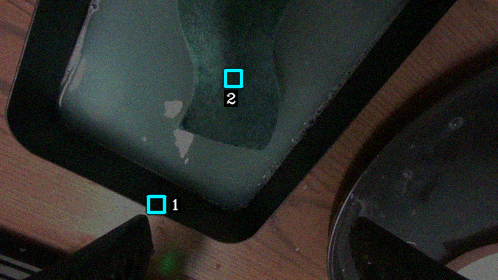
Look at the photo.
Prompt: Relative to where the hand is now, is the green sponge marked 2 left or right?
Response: left

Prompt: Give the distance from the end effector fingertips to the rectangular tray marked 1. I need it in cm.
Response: 13.5 centimeters

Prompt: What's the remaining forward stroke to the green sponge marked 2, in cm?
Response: 9.4 centimeters

